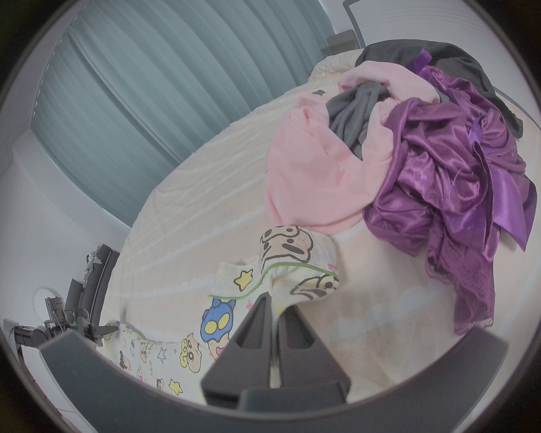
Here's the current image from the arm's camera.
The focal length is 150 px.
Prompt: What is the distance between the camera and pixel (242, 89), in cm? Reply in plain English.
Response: In this image, the depth of pixel (242, 89) is roughly 87.4 centimetres.

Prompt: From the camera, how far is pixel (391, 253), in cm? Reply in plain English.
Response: From the lens, pixel (391, 253) is about 9.5 centimetres away.

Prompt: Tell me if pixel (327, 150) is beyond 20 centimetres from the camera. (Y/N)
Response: N

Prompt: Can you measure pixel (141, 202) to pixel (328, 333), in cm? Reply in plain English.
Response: In the real scene, pixel (141, 202) and pixel (328, 333) are separated by 213.8 centimetres, point to point.

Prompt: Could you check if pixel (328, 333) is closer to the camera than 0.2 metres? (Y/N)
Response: Y

